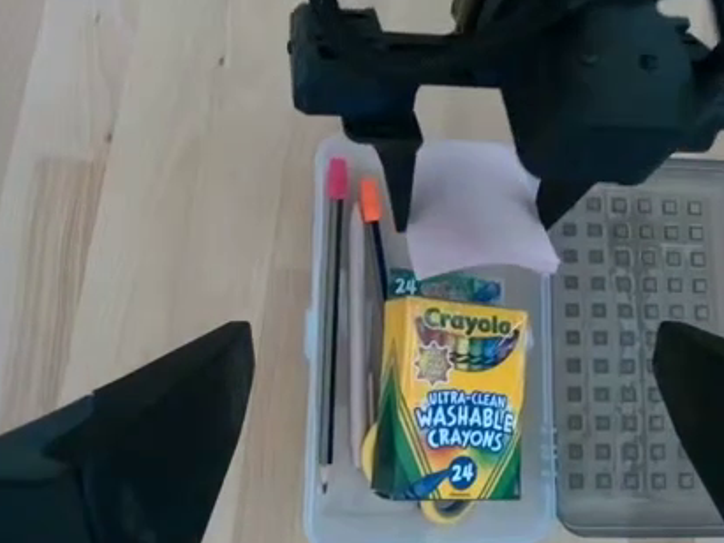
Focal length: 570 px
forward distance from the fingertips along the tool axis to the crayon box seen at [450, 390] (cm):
14.1
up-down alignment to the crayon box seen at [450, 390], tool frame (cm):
10.0 down
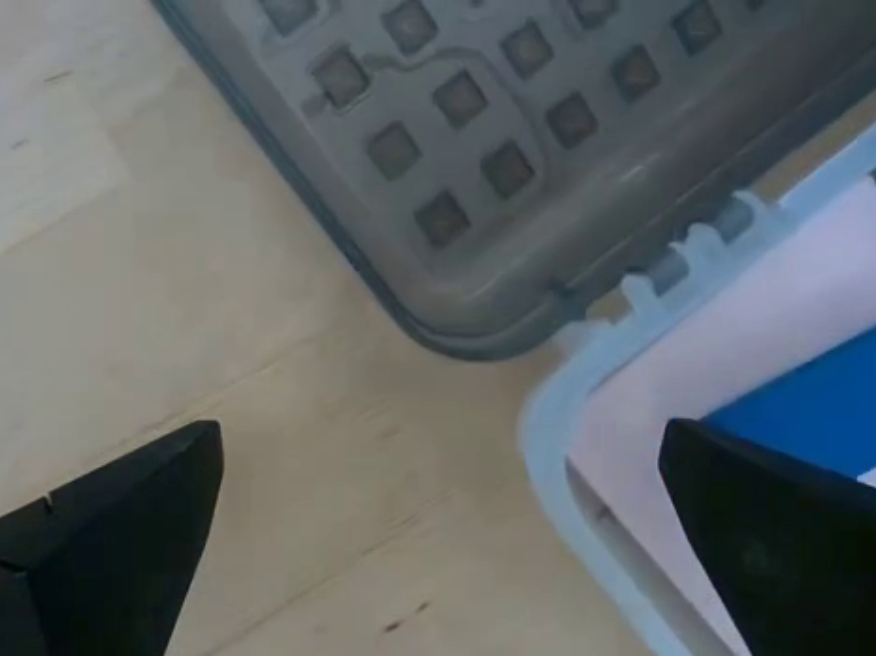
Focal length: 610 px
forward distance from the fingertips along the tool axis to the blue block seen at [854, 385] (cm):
0.7
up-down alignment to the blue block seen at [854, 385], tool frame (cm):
1.0 up
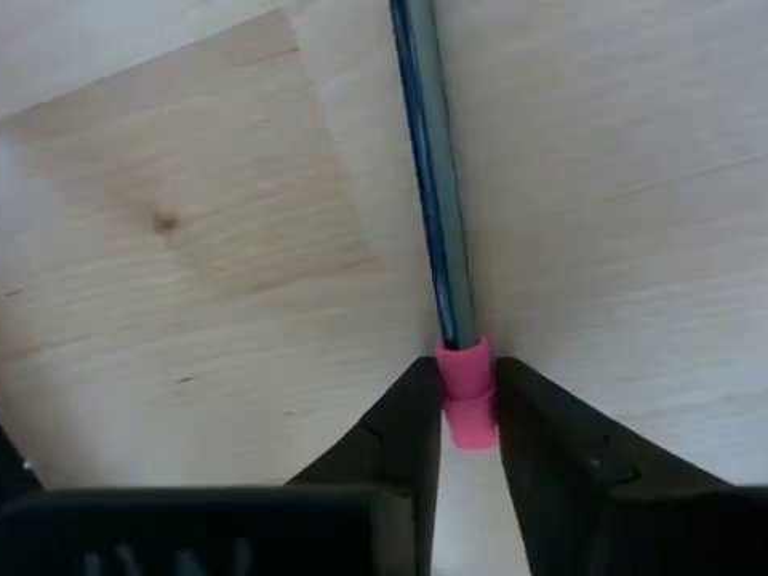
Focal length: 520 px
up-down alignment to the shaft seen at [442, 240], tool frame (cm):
3.3 up
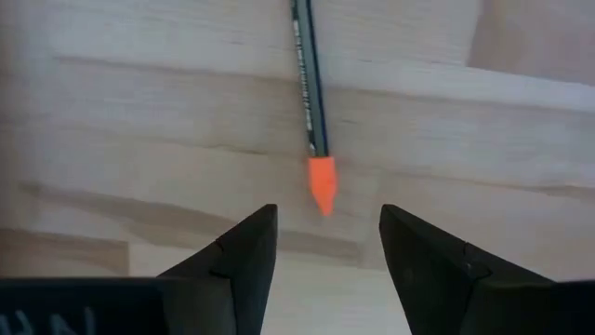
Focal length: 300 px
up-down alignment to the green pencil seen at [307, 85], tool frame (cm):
4.6 up
